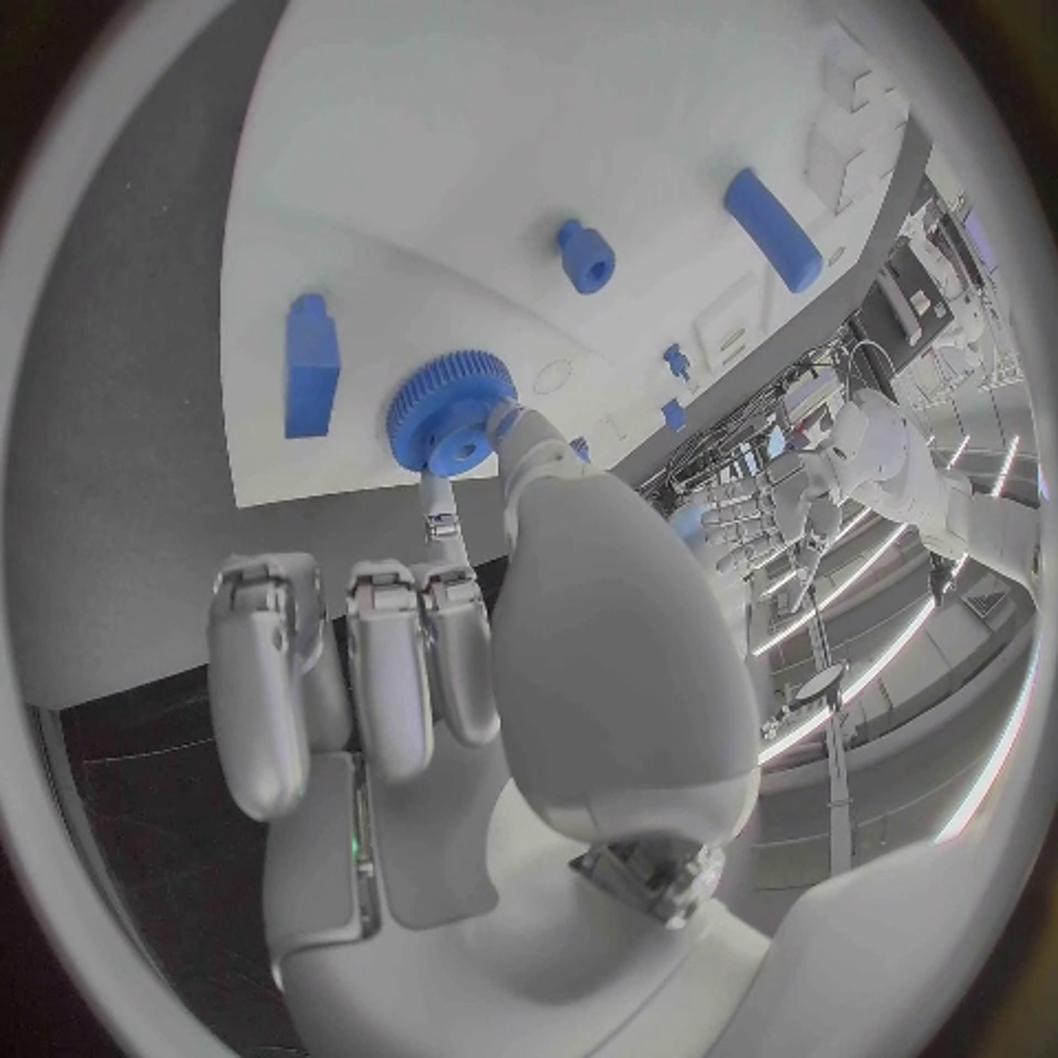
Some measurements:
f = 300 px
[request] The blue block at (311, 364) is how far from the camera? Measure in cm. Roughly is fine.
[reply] I'd say 5 cm.
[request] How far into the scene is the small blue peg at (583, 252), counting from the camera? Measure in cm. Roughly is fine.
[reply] Somewhere near 6 cm.
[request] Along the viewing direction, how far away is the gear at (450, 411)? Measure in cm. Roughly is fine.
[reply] 11 cm, roughly.
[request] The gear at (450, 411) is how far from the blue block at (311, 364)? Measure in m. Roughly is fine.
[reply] Best guess: 0.06 m.
